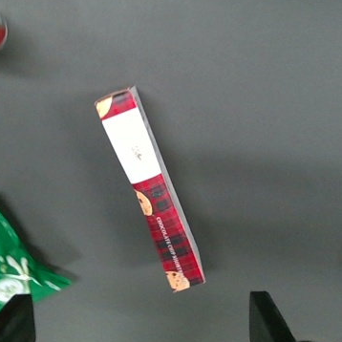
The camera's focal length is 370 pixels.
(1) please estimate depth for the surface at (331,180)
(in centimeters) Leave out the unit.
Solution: 49.5
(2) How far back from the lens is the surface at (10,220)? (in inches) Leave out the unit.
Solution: 20.2
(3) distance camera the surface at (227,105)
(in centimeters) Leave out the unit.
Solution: 46.5
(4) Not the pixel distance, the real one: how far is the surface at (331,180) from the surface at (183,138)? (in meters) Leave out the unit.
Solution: 0.207
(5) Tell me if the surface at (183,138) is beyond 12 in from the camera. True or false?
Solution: true
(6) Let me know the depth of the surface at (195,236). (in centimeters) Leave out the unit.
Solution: 51.8
